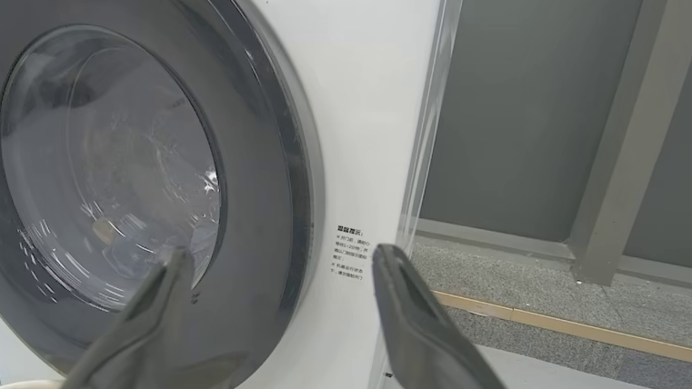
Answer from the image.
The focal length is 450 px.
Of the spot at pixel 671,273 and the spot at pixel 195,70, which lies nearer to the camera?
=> The spot at pixel 195,70 is nearer.
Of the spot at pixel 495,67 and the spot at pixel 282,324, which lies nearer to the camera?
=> The spot at pixel 282,324 is nearer.
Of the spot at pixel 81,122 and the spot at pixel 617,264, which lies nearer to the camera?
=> The spot at pixel 81,122 is nearer.
